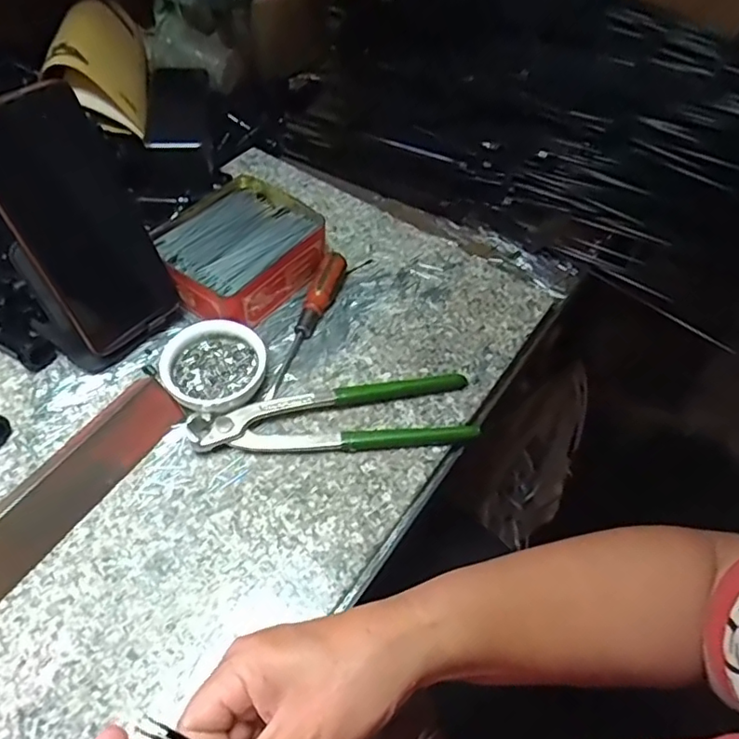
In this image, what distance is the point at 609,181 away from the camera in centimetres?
57.3

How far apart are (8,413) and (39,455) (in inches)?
1.75

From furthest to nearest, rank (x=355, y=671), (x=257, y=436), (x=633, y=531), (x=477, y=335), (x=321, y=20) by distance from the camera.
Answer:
(x=321, y=20) → (x=477, y=335) → (x=257, y=436) → (x=633, y=531) → (x=355, y=671)

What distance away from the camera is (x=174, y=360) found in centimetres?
42.6

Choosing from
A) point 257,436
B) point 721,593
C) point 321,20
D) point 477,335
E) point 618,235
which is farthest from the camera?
point 321,20

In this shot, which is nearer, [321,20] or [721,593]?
[721,593]

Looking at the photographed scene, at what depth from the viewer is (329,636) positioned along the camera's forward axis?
264mm

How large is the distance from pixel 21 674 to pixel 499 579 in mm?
263

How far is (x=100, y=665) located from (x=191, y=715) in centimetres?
9.4

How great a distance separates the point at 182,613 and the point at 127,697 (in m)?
0.048

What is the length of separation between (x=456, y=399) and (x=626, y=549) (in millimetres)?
155

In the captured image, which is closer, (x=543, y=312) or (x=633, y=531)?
(x=633, y=531)

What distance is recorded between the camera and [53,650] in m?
0.323

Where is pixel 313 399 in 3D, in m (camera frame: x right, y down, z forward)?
(-0.040, 0.022, 0.414)

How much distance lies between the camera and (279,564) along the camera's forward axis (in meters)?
0.358

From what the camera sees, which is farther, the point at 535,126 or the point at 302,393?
the point at 535,126

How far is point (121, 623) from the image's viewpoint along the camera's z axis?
334 mm

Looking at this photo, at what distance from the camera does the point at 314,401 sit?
1.357 ft

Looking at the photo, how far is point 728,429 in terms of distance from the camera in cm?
126.2

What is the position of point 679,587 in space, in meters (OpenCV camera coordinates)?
(0.172, 0.121, 0.323)

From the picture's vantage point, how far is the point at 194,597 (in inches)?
13.52

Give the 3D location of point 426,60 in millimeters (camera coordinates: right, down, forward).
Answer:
(66, -357, 673)

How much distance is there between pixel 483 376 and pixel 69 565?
0.310m
